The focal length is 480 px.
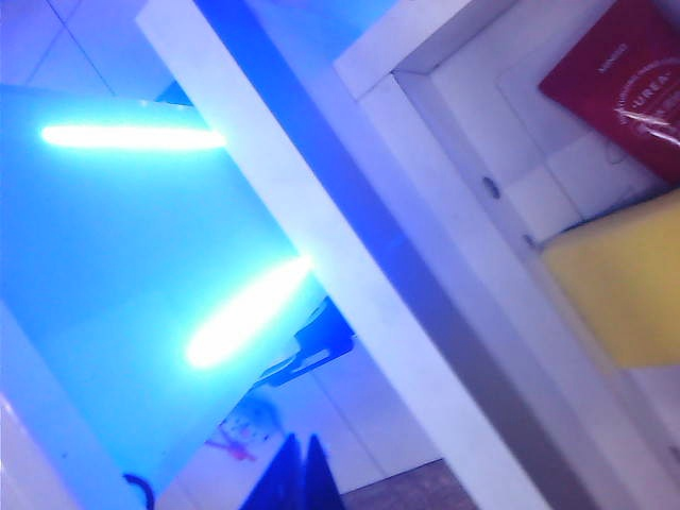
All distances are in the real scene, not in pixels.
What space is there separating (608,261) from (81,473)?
0.791 ft

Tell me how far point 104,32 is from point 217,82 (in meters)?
1.219

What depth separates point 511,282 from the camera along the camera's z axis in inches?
7.93

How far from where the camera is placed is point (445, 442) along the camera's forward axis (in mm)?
146

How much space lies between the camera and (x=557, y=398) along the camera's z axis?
7.58 inches

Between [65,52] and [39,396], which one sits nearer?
[39,396]

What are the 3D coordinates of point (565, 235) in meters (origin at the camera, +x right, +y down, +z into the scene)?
(0.107, -0.009, 0.235)

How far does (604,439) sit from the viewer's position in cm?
20.1

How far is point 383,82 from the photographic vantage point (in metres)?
0.197

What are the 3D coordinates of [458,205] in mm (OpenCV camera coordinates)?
(46, -20, 200)

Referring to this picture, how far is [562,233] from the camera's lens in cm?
24.2

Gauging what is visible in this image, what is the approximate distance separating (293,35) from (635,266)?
16.7 centimetres

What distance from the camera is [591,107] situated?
0.713ft

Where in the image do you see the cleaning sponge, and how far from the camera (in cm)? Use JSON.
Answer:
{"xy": [622, 286], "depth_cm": 21.1}

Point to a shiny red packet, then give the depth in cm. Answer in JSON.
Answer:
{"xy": [626, 74], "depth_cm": 20.5}

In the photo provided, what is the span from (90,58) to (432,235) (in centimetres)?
125.7

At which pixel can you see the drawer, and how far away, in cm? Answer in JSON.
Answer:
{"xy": [426, 286], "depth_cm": 15.8}

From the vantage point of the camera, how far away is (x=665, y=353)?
0.690 ft

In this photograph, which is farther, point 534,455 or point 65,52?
point 65,52
